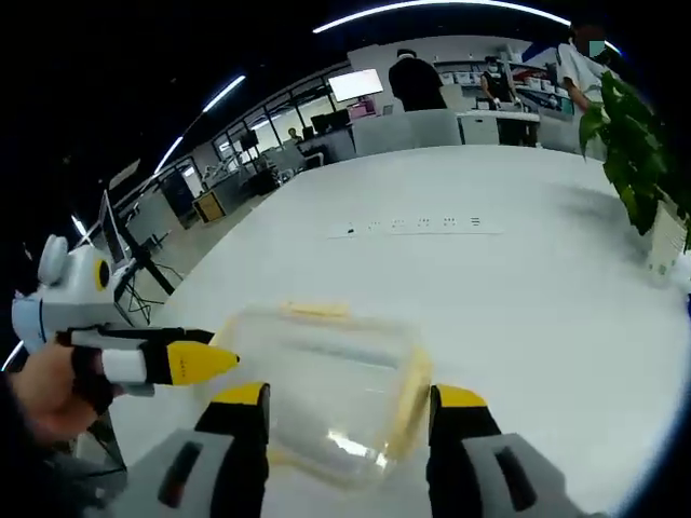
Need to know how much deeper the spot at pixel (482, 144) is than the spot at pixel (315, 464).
1.78 meters, approximately.

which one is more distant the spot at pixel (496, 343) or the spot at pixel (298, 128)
It's the spot at pixel (298, 128).

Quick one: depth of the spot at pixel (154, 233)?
It's roughly 4.36 meters from the lens.

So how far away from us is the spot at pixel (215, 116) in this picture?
3.86 meters.

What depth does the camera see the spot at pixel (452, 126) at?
The depth is 0.67 meters.

